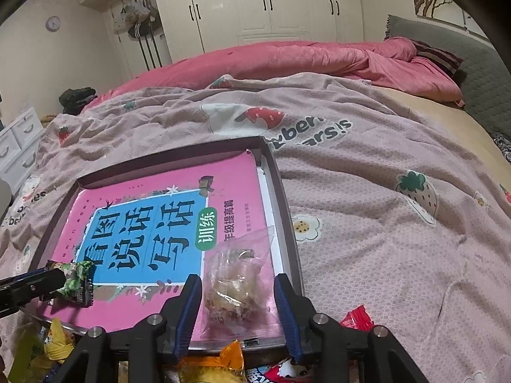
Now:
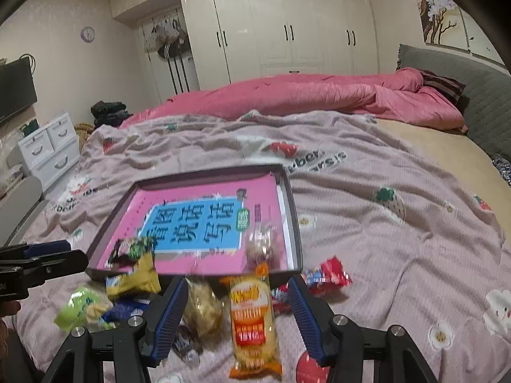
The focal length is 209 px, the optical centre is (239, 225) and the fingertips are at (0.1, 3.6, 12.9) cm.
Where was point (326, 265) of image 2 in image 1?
[347, 320]
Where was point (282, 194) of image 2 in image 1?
[266, 181]
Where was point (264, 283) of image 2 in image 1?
[237, 379]
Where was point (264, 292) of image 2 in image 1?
out of view
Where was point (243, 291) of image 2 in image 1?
out of view
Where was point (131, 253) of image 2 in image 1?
[62, 290]
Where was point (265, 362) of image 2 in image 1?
out of view
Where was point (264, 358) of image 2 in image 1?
out of view
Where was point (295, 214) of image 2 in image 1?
[287, 214]
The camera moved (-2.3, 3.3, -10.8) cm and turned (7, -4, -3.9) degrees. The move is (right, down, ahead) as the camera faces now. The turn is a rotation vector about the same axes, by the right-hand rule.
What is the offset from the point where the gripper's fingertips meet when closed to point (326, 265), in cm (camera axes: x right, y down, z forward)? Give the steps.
In image 1: (347, 320)
Lens distortion: too large to triangulate
Estimated depth ≈ 18.6 cm
Right of the camera ≈ 8.4 cm
Down from the camera ≈ 3.8 cm
From the fingertips = (right, down, depth) - fingertips = (8.4, 3.8, 18.6) - (0.1, 3.6, 12.9) = (8.3, 0.2, 5.7) cm
Between the fingers? no
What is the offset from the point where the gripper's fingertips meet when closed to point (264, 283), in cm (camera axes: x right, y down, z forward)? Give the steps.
In image 1: (237, 379)
Lens distortion: too large to triangulate
Estimated depth ≈ 17.7 cm
Right of the camera = (x - centre x) * depth / focal length = (264 - 239) * 17.7 / 209 = 2.1 cm
Down from the camera = (y - centre y) * depth / focal length = (283 - 225) * 17.7 / 209 = 4.9 cm
From the fingertips = (right, down, depth) - fingertips = (2.1, 4.9, 17.7) - (0.1, 3.6, 12.9) = (2.0, 1.3, 4.8) cm
Between the fingers? no
